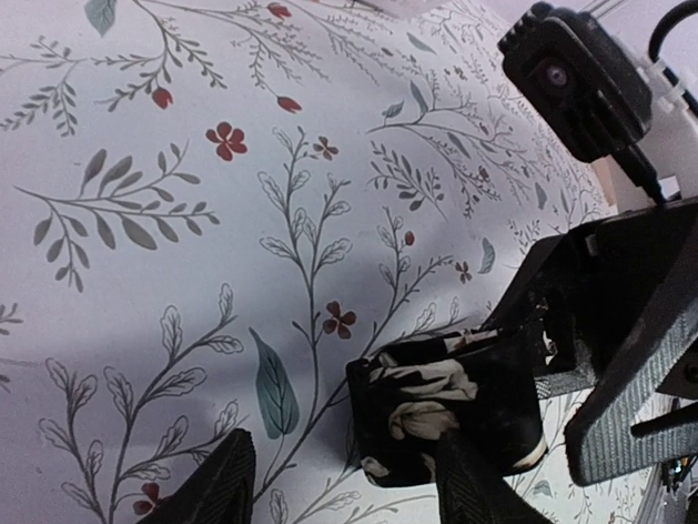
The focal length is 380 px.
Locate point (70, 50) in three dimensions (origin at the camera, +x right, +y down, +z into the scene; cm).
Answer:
(-10.8, -8.1, 10.3)

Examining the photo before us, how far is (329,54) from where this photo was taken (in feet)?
0.619

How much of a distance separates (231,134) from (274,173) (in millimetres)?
23

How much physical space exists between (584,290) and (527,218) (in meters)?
0.141

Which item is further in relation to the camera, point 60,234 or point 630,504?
point 630,504

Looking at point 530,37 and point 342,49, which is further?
point 342,49

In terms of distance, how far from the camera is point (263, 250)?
0.128 m

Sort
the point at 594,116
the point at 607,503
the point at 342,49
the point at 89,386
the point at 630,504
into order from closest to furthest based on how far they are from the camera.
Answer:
the point at 89,386 < the point at 594,116 < the point at 342,49 < the point at 607,503 < the point at 630,504

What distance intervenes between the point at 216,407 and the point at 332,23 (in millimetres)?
218

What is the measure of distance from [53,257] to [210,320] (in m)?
0.052

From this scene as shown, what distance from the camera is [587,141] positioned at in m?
0.112

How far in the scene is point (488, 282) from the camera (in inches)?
7.88

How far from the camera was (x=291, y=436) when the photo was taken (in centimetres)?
11.1

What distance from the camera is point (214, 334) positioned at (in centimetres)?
10.9

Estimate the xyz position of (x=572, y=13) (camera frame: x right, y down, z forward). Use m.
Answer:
(0.069, -0.075, 0.085)

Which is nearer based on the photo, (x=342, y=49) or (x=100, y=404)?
(x=100, y=404)

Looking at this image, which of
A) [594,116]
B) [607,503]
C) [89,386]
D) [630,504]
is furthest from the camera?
[630,504]

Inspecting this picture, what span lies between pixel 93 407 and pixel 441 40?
0.352 metres

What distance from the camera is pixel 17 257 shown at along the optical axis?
0.259ft

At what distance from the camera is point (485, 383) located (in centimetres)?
9.1

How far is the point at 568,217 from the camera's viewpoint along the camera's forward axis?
323mm

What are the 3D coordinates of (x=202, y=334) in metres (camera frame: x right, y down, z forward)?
(-0.044, 0.022, 0.106)

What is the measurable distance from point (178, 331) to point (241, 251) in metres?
0.035
